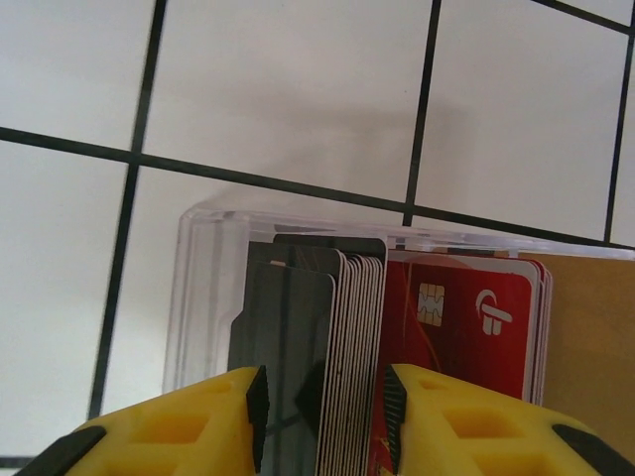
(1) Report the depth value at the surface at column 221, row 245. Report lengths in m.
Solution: About 0.135 metres.
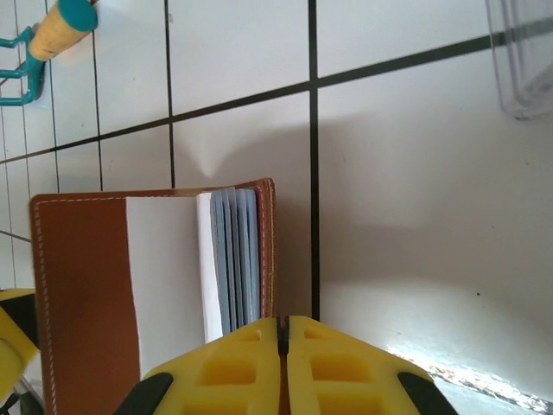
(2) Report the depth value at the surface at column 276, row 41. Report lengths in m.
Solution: About 0.143 metres.
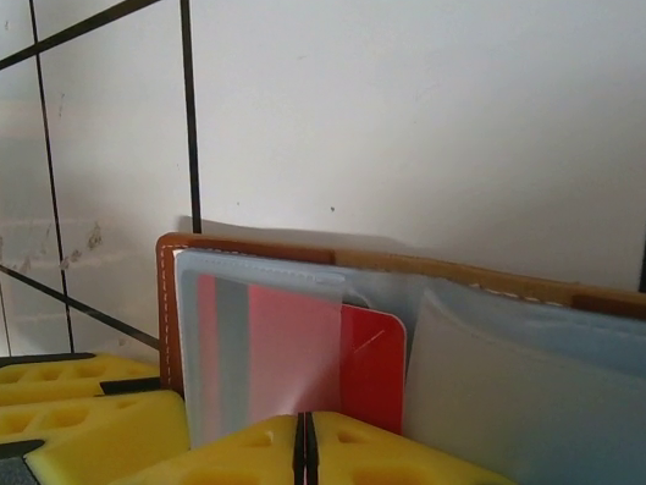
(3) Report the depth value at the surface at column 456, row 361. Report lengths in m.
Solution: About 0.081 metres.
